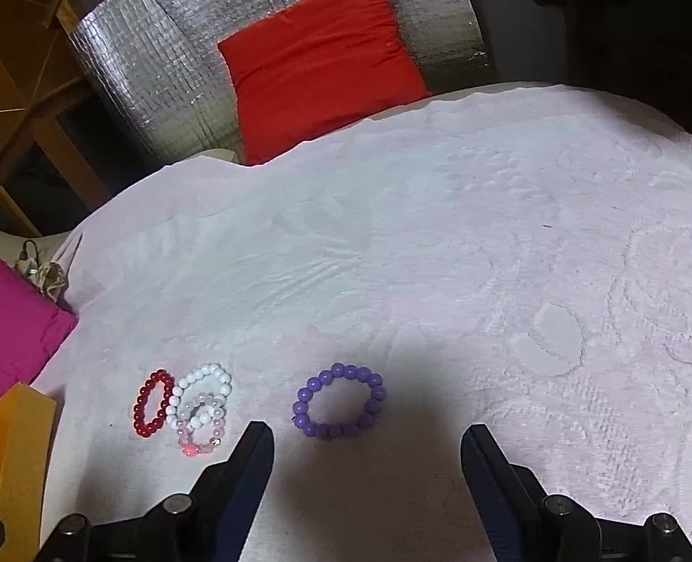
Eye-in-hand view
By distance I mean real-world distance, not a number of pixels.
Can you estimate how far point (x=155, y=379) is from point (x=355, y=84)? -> 64.4 cm.
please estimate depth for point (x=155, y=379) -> 33.1 cm.
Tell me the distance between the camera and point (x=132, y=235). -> 63.4 cm.
